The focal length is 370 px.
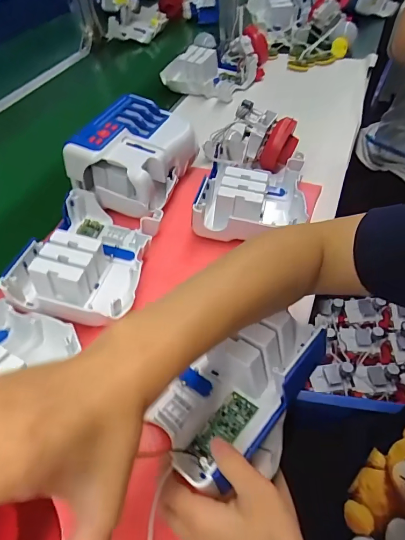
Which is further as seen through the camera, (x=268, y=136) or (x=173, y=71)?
(x=173, y=71)

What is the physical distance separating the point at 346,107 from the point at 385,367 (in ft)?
2.105

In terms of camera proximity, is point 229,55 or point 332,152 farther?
point 332,152

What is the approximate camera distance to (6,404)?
0.477ft

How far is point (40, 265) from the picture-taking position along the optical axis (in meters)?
0.408

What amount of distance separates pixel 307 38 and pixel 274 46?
8.8cm

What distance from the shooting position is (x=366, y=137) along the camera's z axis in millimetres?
922

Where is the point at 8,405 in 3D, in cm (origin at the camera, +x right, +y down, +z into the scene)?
(-7.6, 5.4, 14.5)

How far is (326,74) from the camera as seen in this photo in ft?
2.932

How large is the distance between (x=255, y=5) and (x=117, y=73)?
0.458 metres

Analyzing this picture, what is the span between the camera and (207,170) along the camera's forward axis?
62.6cm

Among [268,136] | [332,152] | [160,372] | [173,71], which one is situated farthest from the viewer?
[332,152]

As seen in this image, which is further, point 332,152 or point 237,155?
point 332,152

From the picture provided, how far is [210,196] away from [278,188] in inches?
4.24

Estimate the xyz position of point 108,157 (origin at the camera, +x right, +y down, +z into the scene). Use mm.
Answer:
(-128, -154, 502)

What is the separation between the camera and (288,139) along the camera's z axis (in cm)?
56.2

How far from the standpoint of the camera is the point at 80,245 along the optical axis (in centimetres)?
43.3

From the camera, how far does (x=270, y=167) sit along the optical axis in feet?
1.971

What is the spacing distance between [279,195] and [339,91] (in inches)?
21.27

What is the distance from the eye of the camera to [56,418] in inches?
5.80

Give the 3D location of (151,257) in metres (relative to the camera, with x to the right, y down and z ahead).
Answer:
(-0.067, -0.017, 0.485)

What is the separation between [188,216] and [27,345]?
0.264 meters

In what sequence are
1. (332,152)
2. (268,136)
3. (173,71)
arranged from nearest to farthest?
(268,136), (173,71), (332,152)
